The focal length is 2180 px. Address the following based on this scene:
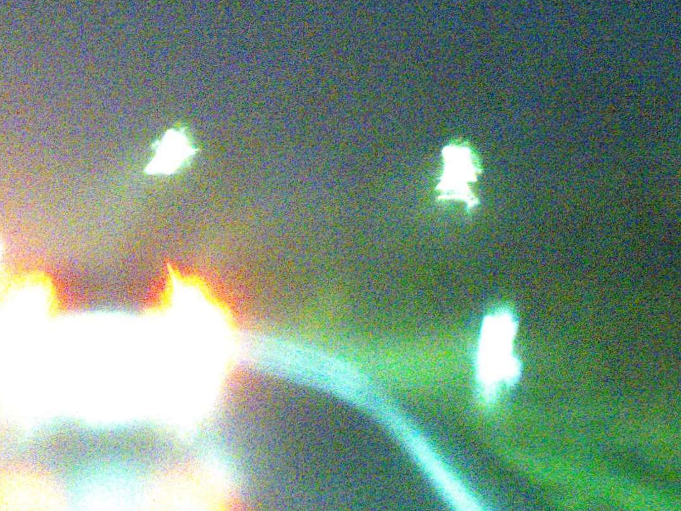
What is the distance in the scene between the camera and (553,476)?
51.8 ft

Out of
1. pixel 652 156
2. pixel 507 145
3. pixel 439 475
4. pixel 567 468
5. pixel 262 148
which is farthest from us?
pixel 262 148

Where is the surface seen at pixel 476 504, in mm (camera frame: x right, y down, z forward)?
(835, 1518, 13457)

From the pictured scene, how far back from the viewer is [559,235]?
3650 centimetres

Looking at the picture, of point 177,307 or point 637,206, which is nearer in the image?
point 177,307

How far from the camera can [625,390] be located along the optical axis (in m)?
25.0

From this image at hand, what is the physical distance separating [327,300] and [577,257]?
57.5ft

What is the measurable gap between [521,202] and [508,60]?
277cm

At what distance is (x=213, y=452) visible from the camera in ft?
51.3

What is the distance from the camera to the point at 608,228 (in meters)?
35.4

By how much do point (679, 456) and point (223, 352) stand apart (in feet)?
13.4

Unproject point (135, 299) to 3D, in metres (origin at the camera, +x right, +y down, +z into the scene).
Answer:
(-1.48, 0.31, 15.74)

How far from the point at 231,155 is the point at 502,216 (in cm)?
1827

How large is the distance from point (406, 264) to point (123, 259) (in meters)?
29.4

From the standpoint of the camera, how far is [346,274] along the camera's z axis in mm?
48972

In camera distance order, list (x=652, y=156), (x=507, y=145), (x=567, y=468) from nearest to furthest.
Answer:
(x=567, y=468)
(x=652, y=156)
(x=507, y=145)

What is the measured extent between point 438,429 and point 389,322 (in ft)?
86.1

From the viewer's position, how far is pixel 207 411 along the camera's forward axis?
51.5 ft

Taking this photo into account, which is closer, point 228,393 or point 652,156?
point 228,393

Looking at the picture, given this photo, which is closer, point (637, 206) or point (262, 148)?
point (637, 206)

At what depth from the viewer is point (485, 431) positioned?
20.0 meters

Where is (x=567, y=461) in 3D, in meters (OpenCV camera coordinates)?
(1.68, 1.51, 16.20)

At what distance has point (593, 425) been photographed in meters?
20.8
